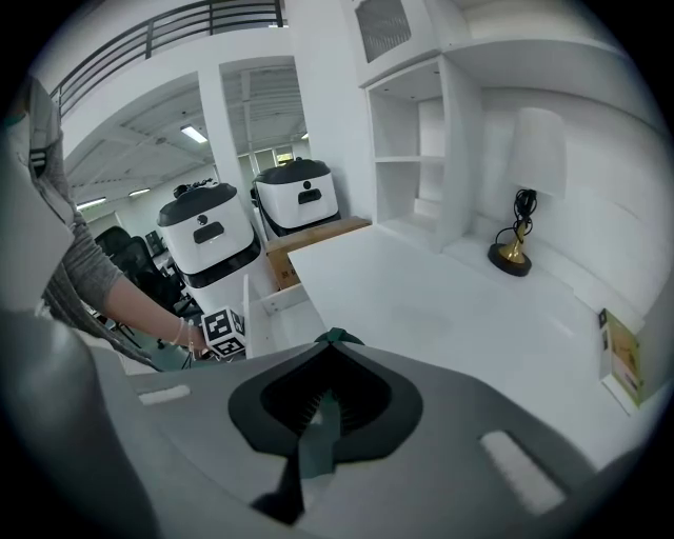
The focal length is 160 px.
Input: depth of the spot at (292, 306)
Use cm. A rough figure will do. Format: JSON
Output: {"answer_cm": 59}
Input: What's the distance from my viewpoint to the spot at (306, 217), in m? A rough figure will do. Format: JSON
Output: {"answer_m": 1.03}
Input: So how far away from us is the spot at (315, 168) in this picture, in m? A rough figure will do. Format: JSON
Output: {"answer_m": 0.96}
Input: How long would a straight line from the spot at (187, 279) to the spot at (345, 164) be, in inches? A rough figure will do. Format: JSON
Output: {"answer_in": 50}
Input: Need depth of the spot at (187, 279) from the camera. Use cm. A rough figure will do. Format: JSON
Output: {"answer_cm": 73}
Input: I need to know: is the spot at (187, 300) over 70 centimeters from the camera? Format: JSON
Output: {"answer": true}
